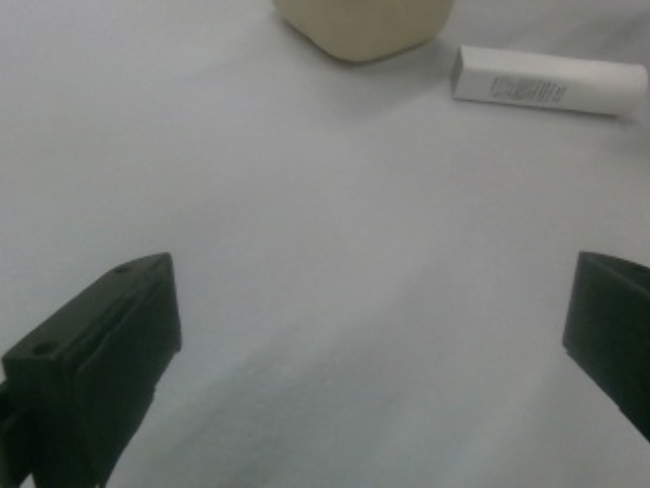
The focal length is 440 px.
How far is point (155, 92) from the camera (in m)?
0.203
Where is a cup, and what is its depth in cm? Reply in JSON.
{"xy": [366, 25], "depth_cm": 20.4}
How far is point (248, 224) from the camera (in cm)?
16.4
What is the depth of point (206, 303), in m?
0.144
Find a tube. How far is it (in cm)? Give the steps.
Position in the image: (549, 82)
Opposite edges: (453, 70), (645, 94)
Apparent size = √((645 − 453)² + (94 − 70)²) = 193 px
Physical size ≈ 9.2 cm
Depth = focal length × physical size ÷ apparent size = 440 × 9.2 ÷ 193 = 21.0 cm
